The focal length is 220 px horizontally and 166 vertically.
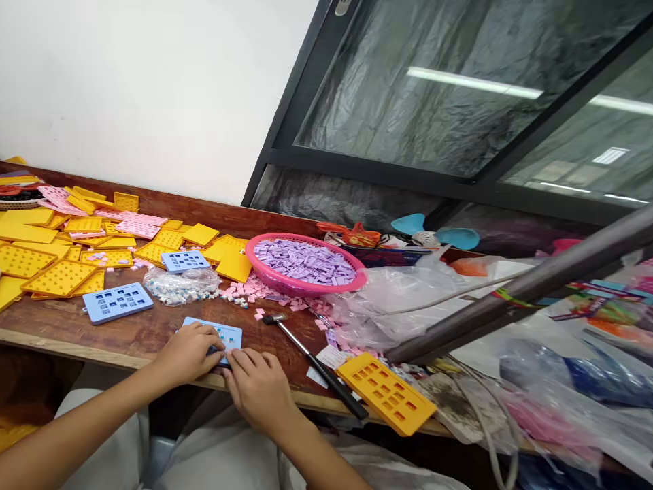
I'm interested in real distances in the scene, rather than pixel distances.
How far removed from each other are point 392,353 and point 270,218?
621 mm

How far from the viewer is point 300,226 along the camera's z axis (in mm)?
937

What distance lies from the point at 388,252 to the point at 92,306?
930mm

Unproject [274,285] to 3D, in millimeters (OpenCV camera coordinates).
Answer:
(-126, 145, 600)

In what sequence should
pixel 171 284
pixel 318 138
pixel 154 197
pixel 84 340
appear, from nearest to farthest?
1. pixel 84 340
2. pixel 171 284
3. pixel 154 197
4. pixel 318 138

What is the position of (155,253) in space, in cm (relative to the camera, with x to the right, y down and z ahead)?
(-49.0, 3.5, 53.3)

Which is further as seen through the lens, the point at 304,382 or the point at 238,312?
the point at 238,312

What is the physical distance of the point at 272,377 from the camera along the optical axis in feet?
1.146

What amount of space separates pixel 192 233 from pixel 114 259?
305 millimetres

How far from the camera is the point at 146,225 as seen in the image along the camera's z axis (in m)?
0.617

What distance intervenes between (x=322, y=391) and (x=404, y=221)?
0.840 metres

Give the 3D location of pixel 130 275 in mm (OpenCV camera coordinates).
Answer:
(-486, 114, 427)

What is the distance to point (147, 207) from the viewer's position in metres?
0.693

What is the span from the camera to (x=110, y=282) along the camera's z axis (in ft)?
1.226

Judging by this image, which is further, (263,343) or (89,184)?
(89,184)

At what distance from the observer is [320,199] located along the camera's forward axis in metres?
1.047

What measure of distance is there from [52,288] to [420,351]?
81.2cm

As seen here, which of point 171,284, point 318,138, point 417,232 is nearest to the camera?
point 171,284

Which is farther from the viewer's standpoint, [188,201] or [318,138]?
[318,138]

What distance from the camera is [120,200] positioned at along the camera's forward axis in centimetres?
62.1

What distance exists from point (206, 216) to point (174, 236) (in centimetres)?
18.8

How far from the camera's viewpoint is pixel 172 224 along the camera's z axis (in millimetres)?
722

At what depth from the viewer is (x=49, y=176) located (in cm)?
46.4
